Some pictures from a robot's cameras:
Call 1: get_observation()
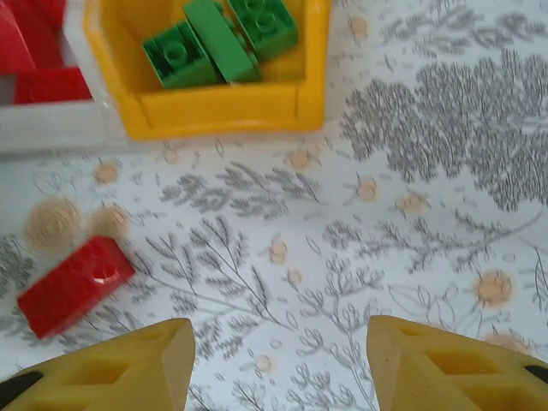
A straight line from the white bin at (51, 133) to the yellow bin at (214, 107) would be 10.4 centimeters long.
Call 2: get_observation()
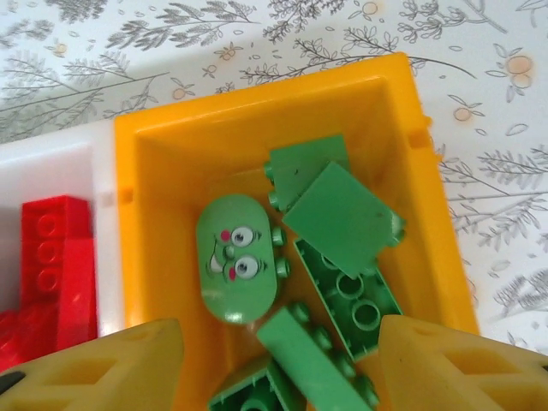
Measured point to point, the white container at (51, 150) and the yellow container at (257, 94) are 9.2 centimeters apart.
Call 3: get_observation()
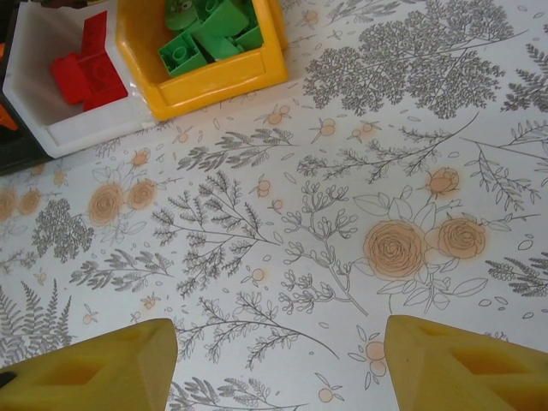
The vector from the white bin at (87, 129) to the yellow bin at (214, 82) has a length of 12.9 centimeters.
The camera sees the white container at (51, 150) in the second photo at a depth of 14.2 centimeters.
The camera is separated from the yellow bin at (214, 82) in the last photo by 26.4 centimeters.
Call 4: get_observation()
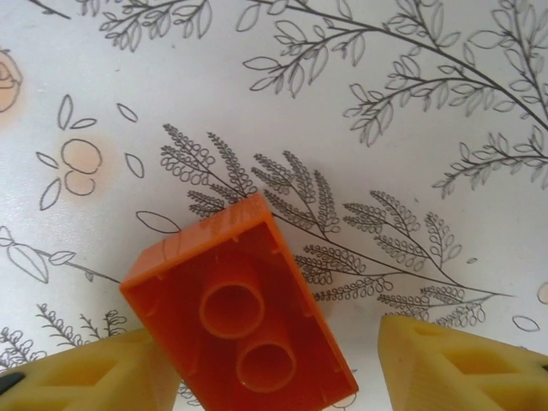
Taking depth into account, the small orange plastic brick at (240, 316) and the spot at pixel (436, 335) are 4.6 centimeters apart.
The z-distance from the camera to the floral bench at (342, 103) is 8.2 centimeters.
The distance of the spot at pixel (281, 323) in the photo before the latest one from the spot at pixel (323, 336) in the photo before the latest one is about 3.0 centimeters.
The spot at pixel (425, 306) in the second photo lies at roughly 12.5 centimeters from the camera.
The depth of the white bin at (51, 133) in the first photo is 20.4 centimeters.
